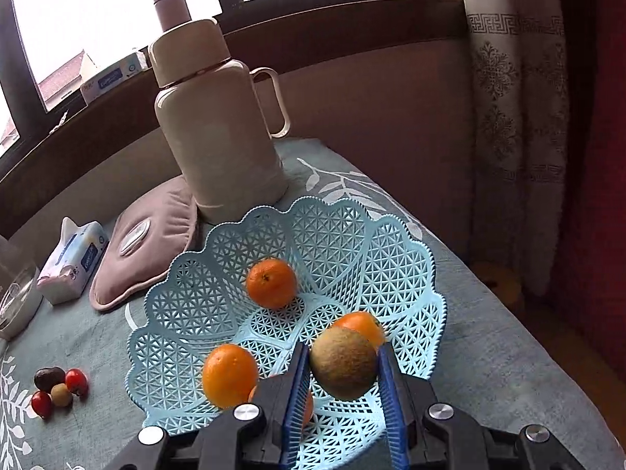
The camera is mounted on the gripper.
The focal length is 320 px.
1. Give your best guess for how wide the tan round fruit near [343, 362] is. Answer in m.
0.027m
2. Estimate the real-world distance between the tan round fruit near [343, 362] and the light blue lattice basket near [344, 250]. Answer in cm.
15.3cm
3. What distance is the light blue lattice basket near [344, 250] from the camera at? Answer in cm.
25.3cm
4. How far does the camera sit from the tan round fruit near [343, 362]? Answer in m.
0.108m
